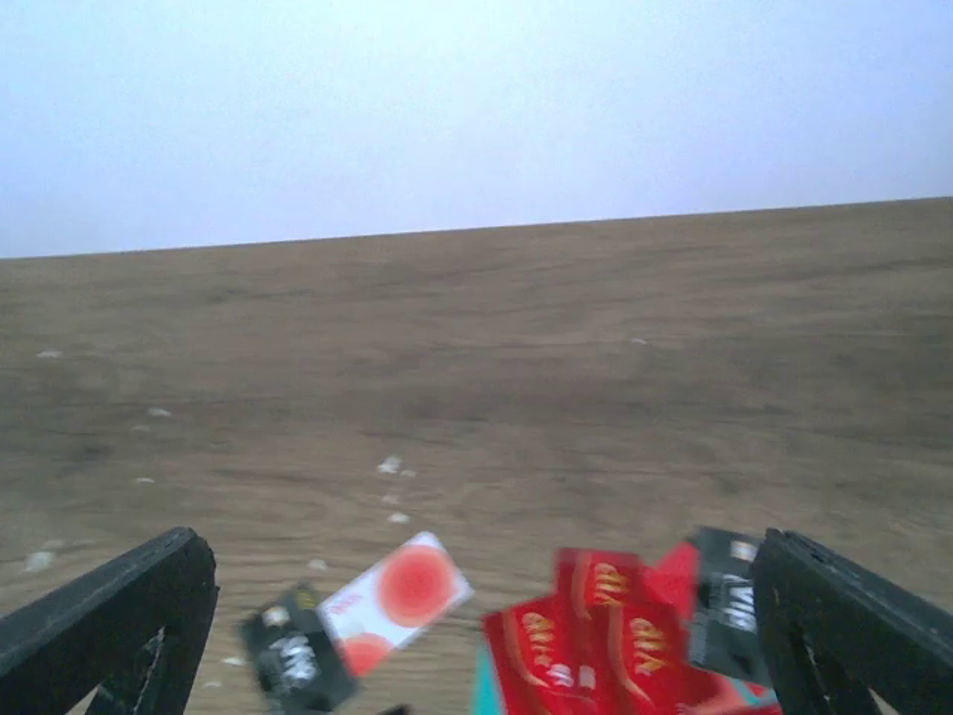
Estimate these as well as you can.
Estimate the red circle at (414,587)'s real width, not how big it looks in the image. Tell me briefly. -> Close to 5.4 cm.
